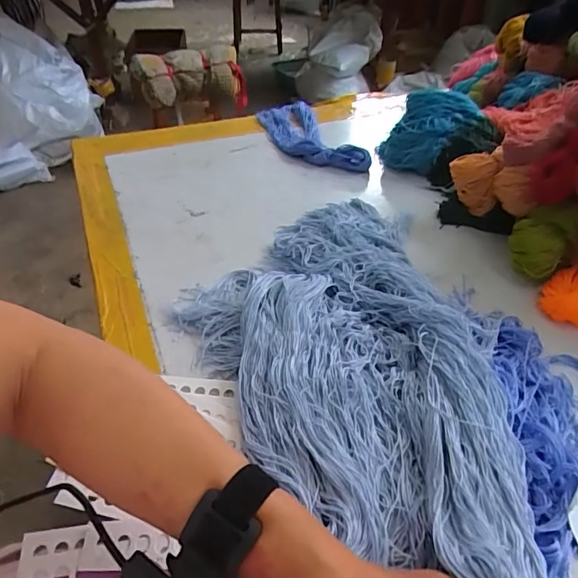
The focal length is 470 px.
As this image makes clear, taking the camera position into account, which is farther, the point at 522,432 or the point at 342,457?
the point at 522,432

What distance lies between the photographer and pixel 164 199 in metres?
0.686

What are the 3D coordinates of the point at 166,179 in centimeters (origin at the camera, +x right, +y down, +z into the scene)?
(-19.0, -16.9, 72.7)

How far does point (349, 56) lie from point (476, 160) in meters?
1.981

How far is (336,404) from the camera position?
0.383 metres

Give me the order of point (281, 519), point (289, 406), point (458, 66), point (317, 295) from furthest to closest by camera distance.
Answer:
point (458, 66)
point (317, 295)
point (289, 406)
point (281, 519)

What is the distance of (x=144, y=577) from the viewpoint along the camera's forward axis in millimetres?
259

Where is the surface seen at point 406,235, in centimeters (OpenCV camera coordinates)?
(15.6, -7.2, 62.4)

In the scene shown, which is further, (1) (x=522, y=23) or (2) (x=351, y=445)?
(1) (x=522, y=23)

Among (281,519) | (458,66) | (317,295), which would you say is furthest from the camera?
(458,66)

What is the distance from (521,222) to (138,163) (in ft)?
1.899

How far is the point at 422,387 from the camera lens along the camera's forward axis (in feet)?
1.308

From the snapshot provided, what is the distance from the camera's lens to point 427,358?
15.97 inches

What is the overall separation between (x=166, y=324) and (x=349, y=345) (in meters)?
0.197

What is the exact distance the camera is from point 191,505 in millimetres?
250

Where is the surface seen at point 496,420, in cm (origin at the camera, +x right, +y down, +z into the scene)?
(16.2, 10.3, 36.7)

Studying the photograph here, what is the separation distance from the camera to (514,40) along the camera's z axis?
88.7 centimetres

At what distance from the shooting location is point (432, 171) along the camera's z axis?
0.728 meters

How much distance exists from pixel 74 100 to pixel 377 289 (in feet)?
6.814

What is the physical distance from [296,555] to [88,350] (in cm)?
16.6

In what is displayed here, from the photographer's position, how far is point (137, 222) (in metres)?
0.651

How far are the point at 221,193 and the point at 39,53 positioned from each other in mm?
1911

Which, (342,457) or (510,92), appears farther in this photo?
(510,92)
